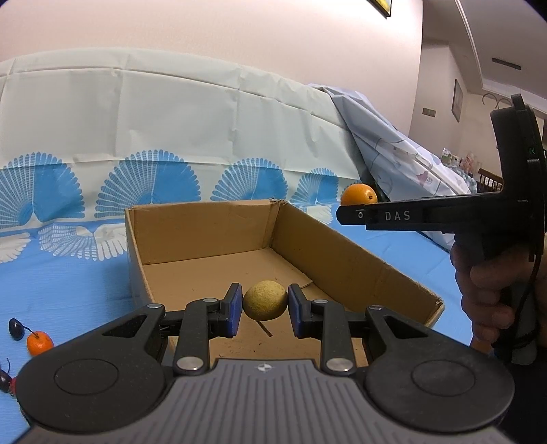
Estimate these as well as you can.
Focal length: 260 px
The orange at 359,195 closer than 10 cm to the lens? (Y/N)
N
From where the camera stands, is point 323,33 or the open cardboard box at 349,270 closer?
The open cardboard box at 349,270 is closer to the camera.
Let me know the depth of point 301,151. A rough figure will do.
Its depth is about 83 cm.
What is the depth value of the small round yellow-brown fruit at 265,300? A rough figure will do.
Estimated at 14 cm.
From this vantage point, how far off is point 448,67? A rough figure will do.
Somewhere near 200 cm.
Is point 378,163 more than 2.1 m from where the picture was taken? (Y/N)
N
